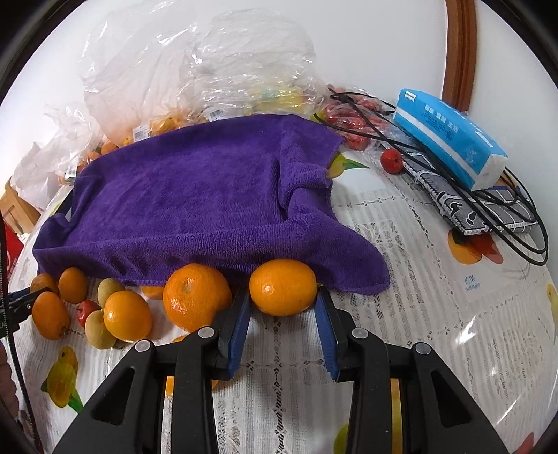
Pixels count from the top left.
Which way, up or down in the image, would the blue tissue pack have to slide to end up at the smaller orange at pixel (283, 286)? Answer: down
Horizontal centring check: should the patterned pouch move left or right, with the camera held still? Answer: left
If the smaller orange at pixel (283, 286) were picked up and set down at the blue tissue pack, which way would it have moved across the image: left or right? Answer: right
